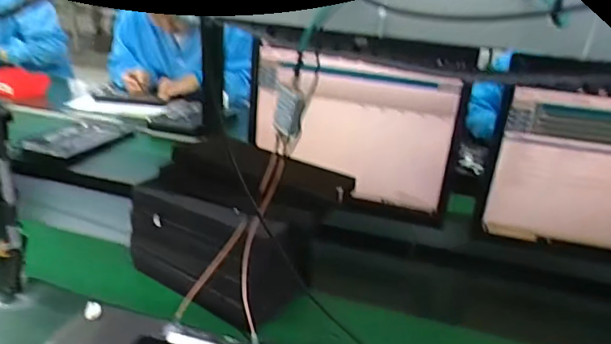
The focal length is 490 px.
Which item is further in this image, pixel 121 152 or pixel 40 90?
pixel 40 90

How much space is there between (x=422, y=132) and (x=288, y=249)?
30.2cm

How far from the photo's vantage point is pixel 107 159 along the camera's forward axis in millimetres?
1231

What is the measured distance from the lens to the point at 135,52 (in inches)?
63.43

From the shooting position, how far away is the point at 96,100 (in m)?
1.499

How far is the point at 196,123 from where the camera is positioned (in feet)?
4.090

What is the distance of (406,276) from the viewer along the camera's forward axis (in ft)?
2.960

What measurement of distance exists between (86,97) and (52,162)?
1.311ft

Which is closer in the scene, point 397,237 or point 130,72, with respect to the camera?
point 397,237

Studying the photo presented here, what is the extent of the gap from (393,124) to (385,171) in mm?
84

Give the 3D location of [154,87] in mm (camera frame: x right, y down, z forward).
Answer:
(-465, -261, 1509)

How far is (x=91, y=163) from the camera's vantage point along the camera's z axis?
1.201 m

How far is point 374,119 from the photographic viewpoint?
0.840 m

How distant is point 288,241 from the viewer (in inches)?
26.55

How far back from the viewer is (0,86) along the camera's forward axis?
143.6 cm

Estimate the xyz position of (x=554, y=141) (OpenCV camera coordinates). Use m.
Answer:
(0.346, -0.042, 0.681)

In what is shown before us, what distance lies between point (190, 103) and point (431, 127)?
34.82 inches

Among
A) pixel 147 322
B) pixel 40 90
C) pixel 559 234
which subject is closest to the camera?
pixel 147 322

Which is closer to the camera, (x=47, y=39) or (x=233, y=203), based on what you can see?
(x=233, y=203)

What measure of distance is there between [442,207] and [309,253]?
0.845ft

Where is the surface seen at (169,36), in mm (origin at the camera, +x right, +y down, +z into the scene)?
(-438, -436, 1574)

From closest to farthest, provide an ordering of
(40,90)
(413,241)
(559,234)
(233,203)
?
(233,203) < (413,241) < (559,234) < (40,90)

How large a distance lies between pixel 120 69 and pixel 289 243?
3.931 ft
